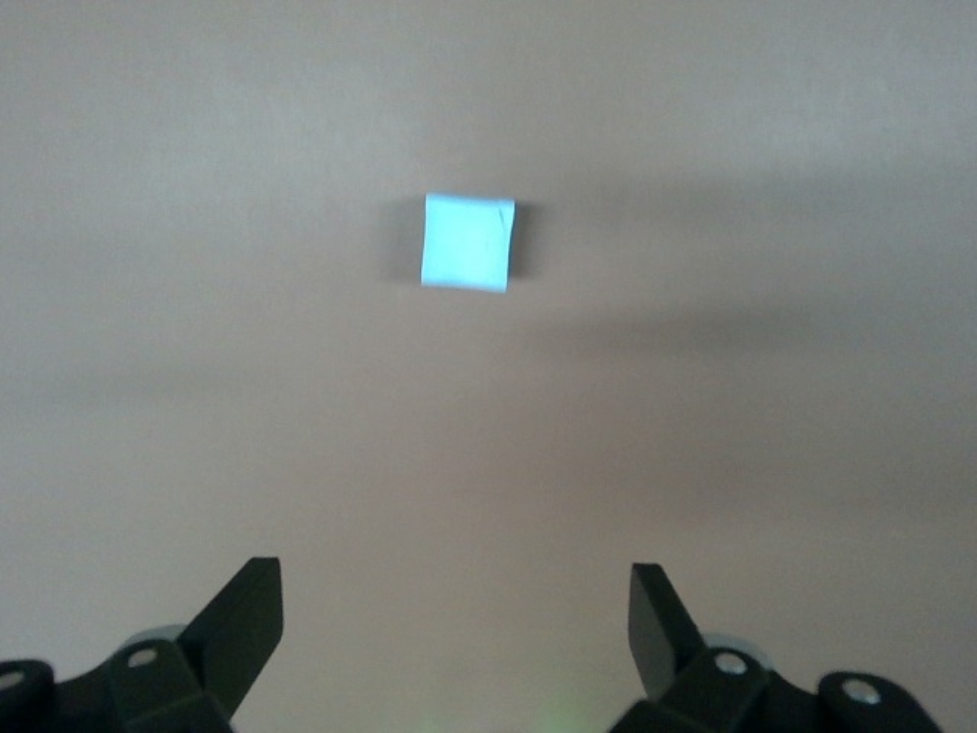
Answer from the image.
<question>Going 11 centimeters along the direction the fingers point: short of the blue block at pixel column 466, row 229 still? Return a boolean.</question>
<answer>True</answer>
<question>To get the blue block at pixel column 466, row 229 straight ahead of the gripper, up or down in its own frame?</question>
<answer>Up</answer>
